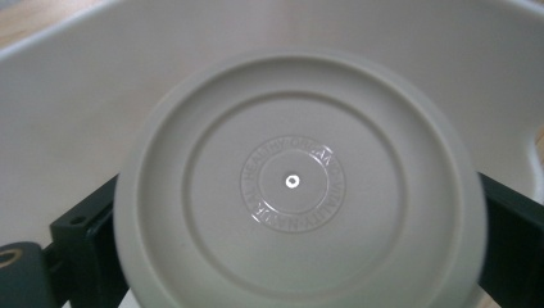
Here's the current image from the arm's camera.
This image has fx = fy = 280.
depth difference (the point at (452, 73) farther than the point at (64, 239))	5.5 centimeters
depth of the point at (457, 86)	11.2 centimeters
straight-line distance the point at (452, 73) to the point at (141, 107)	13.3 centimeters
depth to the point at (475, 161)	12.2 centimeters
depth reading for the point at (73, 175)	12.3 centimeters
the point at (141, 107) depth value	12.6 centimeters
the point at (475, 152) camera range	12.1 centimeters
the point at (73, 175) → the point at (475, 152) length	17.7 centimeters
